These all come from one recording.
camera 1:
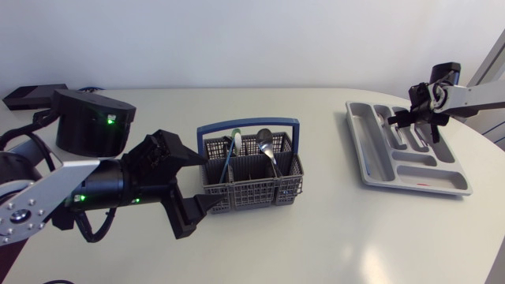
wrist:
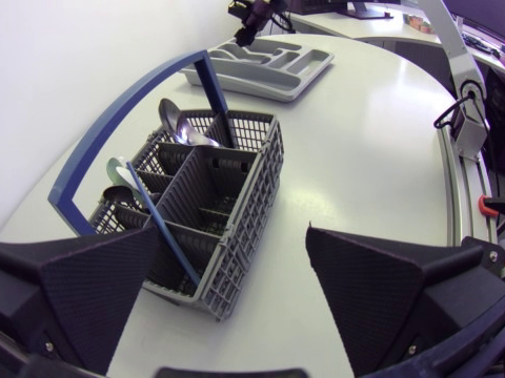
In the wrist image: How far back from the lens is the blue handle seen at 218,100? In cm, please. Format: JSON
{"estimate_cm": 27}

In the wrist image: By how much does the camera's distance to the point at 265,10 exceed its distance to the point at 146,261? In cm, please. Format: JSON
{"estimate_cm": 33}

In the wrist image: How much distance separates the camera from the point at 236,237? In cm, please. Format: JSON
{"estimate_cm": 20}

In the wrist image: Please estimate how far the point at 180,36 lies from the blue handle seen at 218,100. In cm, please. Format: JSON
{"estimate_cm": 78}

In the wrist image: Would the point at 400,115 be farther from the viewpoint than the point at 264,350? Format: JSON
{"estimate": true}

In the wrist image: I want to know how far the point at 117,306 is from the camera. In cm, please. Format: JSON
{"estimate_cm": 6}

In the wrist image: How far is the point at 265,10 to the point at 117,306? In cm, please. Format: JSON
{"estimate_cm": 57}

